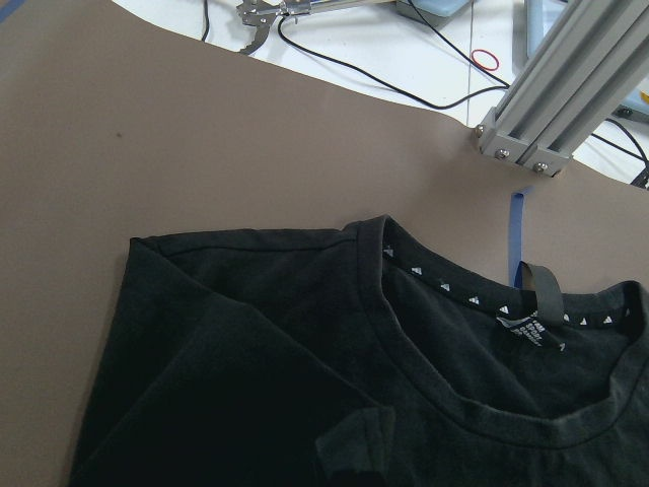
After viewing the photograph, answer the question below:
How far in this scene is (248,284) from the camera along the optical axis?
265 mm

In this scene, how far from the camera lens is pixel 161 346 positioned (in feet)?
0.76

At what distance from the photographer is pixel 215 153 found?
317 millimetres

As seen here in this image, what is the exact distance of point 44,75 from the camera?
0.32 m

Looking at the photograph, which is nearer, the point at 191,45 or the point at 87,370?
the point at 87,370

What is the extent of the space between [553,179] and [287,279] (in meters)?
0.24

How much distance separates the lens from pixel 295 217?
305 millimetres

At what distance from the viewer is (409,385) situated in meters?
0.25

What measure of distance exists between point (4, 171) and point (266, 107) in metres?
0.17

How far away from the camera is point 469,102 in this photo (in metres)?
0.58

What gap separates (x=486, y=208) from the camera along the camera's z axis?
34.5cm

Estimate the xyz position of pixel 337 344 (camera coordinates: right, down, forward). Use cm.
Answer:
(0.7, 5.3, 25.6)

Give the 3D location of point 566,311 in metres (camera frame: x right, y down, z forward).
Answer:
(0.156, 0.042, 0.304)

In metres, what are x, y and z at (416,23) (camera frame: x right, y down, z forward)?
(0.125, -0.306, 0.648)

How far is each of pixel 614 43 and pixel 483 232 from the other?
138mm

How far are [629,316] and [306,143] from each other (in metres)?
0.25

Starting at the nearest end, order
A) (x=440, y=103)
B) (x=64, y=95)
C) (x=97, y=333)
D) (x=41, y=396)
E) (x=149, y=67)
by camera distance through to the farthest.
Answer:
1. (x=41, y=396)
2. (x=97, y=333)
3. (x=64, y=95)
4. (x=149, y=67)
5. (x=440, y=103)

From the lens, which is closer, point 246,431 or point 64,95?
point 246,431

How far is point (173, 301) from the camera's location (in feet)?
0.81

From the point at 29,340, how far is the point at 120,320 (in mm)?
42

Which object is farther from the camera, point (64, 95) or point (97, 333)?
point (64, 95)

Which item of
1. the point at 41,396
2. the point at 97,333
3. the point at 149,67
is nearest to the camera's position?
the point at 41,396

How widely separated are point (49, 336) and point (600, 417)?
0.30 m
